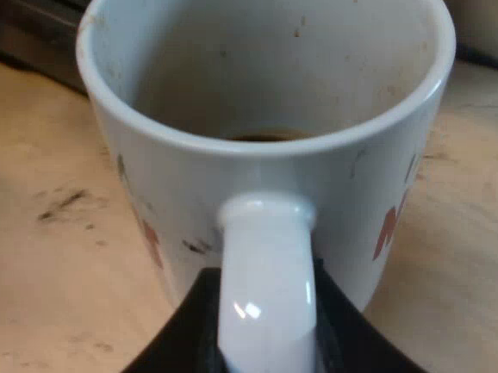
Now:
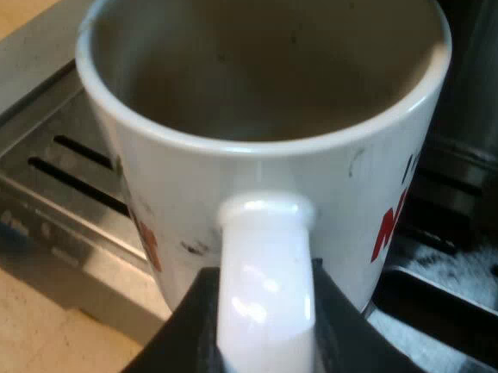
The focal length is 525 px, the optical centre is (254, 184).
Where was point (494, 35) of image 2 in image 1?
out of view
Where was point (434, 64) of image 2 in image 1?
moved
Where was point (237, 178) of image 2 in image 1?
moved
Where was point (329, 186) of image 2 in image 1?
moved
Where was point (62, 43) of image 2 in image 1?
out of view
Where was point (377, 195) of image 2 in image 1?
moved
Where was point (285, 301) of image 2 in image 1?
moved
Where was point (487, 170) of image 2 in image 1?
out of view
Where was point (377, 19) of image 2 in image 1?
out of view
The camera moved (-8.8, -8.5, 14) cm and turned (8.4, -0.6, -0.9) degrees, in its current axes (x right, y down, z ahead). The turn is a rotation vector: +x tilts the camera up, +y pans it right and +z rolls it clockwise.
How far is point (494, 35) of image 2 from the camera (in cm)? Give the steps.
Match in image 1: out of view, so can't triangulate
Depth by eye ≈ 18.7 cm
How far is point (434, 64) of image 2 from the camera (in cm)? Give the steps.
Match in image 1: it moved, so can't triangulate
Depth by eye ≈ 11.6 cm
